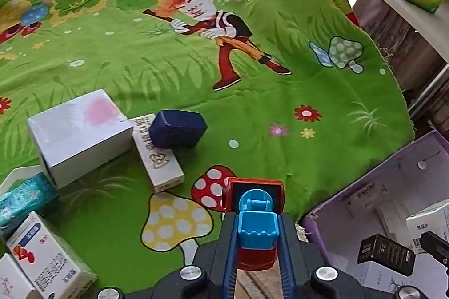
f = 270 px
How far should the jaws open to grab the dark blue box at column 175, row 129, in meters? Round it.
Best guess: 0.04 m.

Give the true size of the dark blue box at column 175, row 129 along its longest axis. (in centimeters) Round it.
It's 5 cm long.

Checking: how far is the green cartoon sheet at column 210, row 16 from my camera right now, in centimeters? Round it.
40 cm or so.

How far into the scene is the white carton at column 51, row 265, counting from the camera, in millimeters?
It's 146 mm away.

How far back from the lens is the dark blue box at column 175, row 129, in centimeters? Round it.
The depth is 24 cm.

